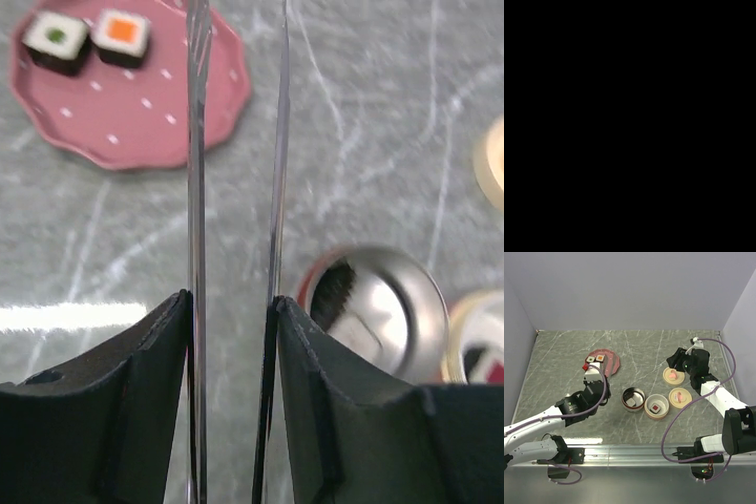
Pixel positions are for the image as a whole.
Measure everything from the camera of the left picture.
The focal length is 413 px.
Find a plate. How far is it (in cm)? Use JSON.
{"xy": [147, 116], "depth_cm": 34.9}
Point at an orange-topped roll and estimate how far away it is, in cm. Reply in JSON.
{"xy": [122, 32], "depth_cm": 34.0}
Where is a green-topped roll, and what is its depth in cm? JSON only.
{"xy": [58, 40], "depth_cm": 32.7}
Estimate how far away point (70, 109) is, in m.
0.34
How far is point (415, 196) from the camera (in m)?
0.39
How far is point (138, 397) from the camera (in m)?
0.08
